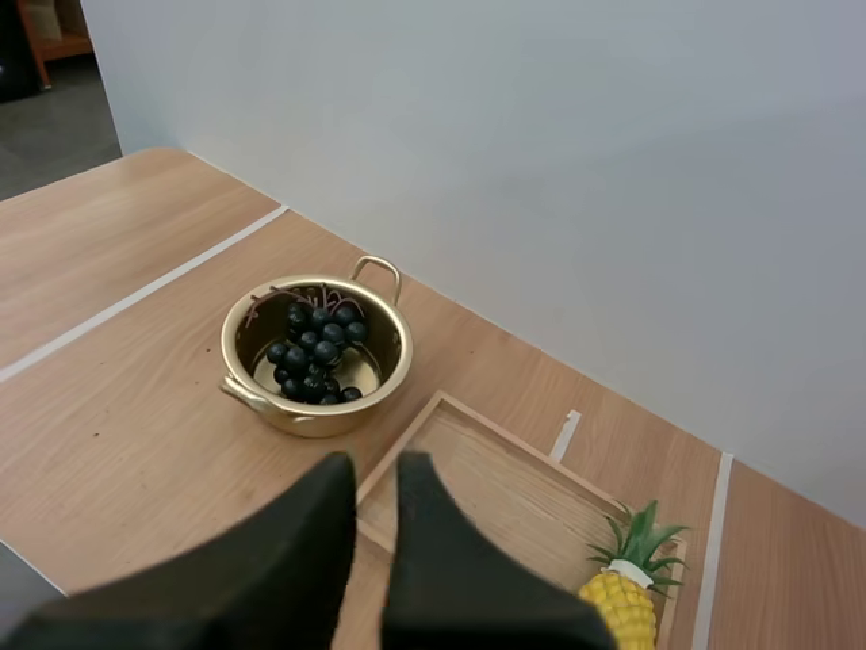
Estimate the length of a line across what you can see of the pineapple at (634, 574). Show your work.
Physical size ≈ 5.5 cm
Opposite edges: (603, 568), (679, 584)
Size in pixels = √((679 − 603)² + (584 − 568)²) = 78 px
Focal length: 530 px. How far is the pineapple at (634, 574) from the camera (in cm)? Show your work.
Distance = focal length × physical size / size in pixels = 530 × 5.5 / 78 = 37.4 cm
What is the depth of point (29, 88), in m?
1.921
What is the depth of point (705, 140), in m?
0.411
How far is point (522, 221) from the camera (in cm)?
53.4
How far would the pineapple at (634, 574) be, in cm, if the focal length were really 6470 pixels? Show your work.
Distance = focal length × physical size / size in pixels = 6470 × 5.5 / 78 = 456.2 cm
